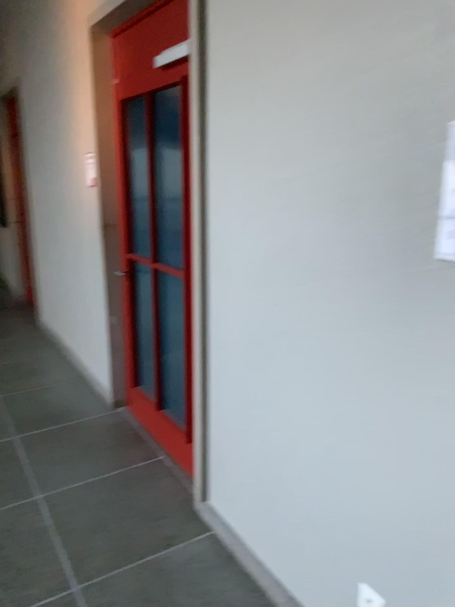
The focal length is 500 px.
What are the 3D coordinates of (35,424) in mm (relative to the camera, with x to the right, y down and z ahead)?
(-1223, 817, 3201)

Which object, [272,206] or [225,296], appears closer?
[272,206]

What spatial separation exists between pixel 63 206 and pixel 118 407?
6.25 feet

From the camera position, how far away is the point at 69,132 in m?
4.00

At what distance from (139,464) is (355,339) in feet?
5.77

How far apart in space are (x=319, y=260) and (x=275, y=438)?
2.44ft

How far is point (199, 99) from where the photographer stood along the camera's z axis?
200 cm

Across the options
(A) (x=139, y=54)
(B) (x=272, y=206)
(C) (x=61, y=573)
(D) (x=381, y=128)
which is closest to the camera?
(D) (x=381, y=128)

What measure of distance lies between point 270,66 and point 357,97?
43cm

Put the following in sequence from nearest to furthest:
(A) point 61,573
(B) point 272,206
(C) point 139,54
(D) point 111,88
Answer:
(B) point 272,206
(A) point 61,573
(C) point 139,54
(D) point 111,88

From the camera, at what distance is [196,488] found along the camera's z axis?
96.3 inches

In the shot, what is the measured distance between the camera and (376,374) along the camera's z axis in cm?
140

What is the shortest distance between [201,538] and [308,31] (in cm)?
203

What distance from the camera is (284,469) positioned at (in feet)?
6.12

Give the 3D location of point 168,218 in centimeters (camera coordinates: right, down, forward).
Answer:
(-33, -44, 280)

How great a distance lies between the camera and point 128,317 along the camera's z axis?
10.9ft

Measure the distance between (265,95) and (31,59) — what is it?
3567 millimetres

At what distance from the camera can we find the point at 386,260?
4.33ft

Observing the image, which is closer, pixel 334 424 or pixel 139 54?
pixel 334 424

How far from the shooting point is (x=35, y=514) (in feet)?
7.79

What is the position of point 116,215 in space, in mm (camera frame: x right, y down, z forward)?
(-734, -539, 3324)

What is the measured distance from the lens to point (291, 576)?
1.90 meters

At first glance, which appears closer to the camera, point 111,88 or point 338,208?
point 338,208
